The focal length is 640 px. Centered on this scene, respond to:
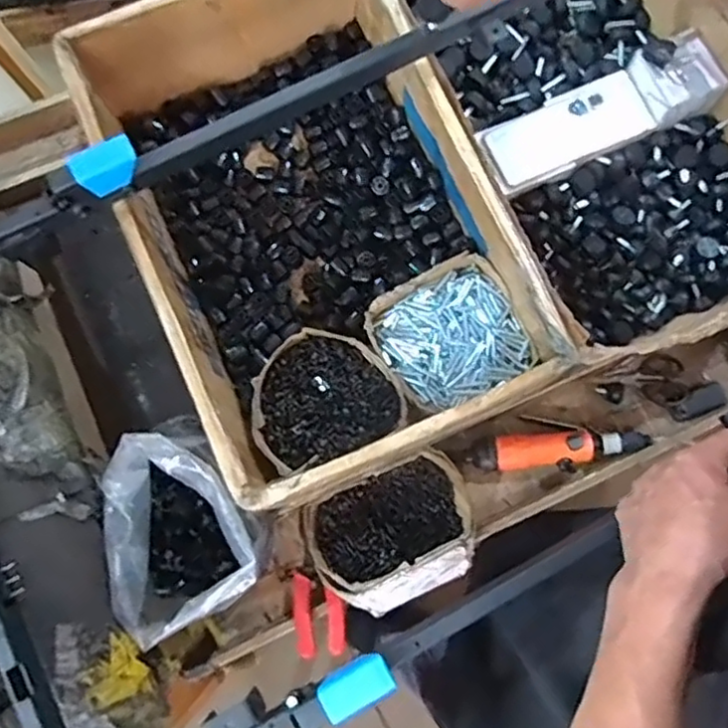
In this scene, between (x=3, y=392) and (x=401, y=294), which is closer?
(x=3, y=392)

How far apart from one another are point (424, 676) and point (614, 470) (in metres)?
0.574

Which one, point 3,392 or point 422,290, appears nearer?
point 3,392

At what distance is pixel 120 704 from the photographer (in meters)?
0.575

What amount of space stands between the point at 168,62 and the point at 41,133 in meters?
0.284

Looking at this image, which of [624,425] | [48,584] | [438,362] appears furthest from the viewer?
[624,425]

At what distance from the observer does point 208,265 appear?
0.782 meters

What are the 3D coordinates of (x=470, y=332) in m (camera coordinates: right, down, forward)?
(0.119, -0.035, 0.707)

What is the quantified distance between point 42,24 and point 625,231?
1.436m

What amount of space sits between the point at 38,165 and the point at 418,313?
0.571 metres

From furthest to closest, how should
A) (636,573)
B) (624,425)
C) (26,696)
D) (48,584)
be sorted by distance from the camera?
1. (624,425)
2. (48,584)
3. (26,696)
4. (636,573)

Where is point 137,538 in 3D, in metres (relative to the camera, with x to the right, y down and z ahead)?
(-0.210, 0.162, 0.618)

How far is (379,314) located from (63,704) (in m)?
0.454

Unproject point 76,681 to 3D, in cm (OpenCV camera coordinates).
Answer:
(-23.7, 26.3, 55.4)

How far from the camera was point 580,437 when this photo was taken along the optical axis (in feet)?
2.482

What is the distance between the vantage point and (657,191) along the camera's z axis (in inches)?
29.59

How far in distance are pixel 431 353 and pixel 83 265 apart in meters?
0.466

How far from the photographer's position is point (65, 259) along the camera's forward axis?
2.784 feet

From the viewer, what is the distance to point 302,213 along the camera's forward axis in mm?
796

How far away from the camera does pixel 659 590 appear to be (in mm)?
395

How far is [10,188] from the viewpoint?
85.1 centimetres

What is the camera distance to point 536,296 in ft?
2.005

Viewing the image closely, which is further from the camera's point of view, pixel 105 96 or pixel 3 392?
pixel 105 96
